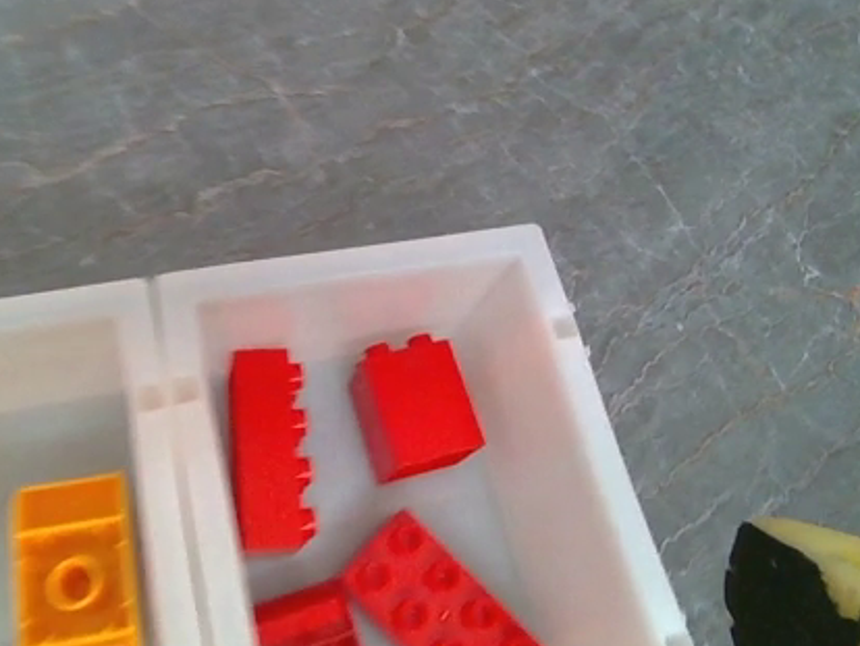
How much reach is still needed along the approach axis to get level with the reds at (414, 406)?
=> The approach-axis offset between the TCP and the reds at (414, 406) is 15.3 cm.
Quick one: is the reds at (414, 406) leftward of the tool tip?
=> No.
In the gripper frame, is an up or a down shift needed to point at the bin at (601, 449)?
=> In the gripper's own frame, the vertical direction toward the bin at (601, 449) is down.
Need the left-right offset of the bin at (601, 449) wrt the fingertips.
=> Measured sideways from the fingers, the position of the bin at (601, 449) is 7.8 cm to the right.
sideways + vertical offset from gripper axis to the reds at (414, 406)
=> The alignment correction needed for the reds at (414, 406) in gripper coordinates is 3.1 cm to the right and 8.7 cm down.
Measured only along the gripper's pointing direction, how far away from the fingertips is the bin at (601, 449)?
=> The approach depth from the fingertips to the bin at (601, 449) is about 11.4 cm.
